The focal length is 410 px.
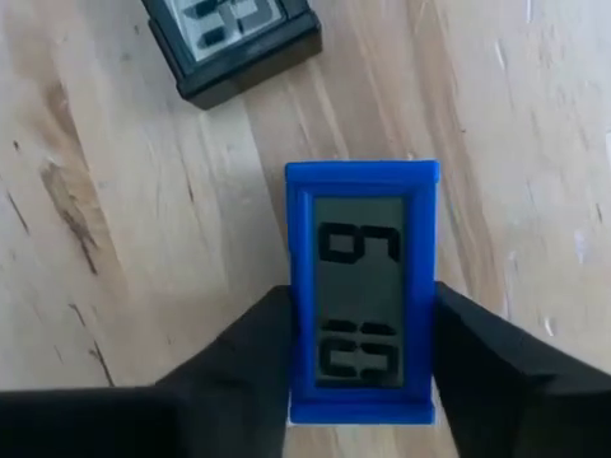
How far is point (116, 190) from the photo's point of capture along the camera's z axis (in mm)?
102

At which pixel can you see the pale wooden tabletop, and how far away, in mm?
[63, 218], 103 mm

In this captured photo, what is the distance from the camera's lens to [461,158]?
98 millimetres

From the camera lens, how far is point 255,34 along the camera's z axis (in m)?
0.087

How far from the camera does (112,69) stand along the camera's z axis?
98 mm

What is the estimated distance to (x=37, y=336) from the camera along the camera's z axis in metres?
0.107

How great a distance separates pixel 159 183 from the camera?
10.1 centimetres

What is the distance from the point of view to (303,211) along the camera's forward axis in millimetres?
89

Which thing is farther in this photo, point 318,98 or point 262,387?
point 318,98

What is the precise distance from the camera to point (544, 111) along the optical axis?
96 millimetres

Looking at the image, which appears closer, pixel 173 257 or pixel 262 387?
pixel 262 387

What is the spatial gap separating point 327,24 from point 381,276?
59mm

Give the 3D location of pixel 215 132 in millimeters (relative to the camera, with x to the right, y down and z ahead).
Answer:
(-21, -23, 100)

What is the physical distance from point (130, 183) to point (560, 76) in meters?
0.106

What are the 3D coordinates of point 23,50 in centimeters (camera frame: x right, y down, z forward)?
(-6.5, -4.1, 9.8)

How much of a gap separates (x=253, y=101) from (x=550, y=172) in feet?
0.243

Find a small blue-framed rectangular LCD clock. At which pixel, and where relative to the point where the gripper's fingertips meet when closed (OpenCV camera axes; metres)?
[359, 286], offset (-0.004, -0.006, -0.018)

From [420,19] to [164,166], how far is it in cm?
6.9
